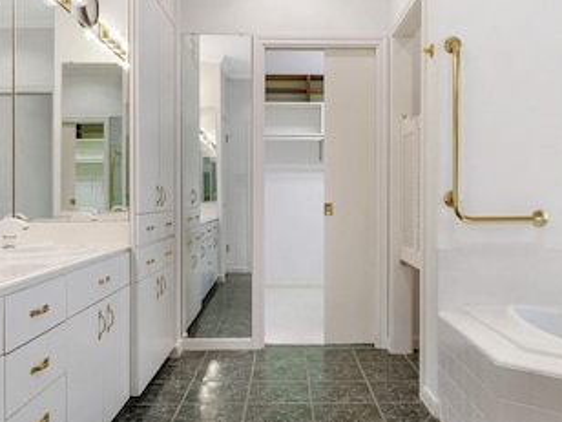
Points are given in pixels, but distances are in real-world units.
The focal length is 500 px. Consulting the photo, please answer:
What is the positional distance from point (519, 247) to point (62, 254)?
2.01 metres

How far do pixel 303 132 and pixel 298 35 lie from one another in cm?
261

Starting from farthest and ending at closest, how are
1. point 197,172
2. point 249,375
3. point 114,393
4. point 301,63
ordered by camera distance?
point 301,63
point 197,172
point 249,375
point 114,393

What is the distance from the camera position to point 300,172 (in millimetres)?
6141

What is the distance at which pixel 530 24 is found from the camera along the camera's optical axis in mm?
2284

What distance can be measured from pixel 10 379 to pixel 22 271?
0.37 metres

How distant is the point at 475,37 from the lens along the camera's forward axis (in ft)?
7.48

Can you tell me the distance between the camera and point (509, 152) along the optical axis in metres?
2.28

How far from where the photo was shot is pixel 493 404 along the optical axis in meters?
1.69

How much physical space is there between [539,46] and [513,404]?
1584mm

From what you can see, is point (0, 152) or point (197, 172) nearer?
point (0, 152)

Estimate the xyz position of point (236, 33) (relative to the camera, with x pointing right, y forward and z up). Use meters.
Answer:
(-0.30, 3.44, 1.19)

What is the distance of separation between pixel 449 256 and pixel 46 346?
1673mm

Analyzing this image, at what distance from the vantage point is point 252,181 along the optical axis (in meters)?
3.45

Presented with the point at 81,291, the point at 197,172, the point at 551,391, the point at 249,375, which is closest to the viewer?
the point at 551,391

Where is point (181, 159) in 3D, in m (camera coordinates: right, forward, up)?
(-0.68, 3.50, 0.35)

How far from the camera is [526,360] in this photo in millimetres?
1639

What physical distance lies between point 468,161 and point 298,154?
3.94 m

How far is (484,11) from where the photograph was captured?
2.28m

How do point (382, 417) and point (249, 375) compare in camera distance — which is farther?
point (249, 375)

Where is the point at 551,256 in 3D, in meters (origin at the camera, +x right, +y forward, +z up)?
(1.25, 2.28, -0.21)

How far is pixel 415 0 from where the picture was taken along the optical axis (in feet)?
8.88

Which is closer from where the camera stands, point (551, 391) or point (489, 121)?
point (551, 391)
